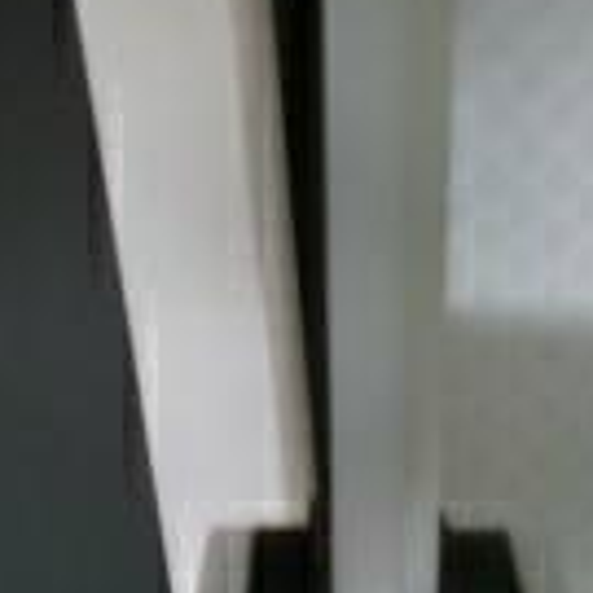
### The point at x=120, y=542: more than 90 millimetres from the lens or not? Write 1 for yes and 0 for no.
1

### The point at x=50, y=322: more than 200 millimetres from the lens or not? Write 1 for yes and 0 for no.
0

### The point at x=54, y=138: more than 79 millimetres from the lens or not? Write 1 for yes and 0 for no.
1

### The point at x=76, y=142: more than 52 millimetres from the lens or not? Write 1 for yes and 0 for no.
1

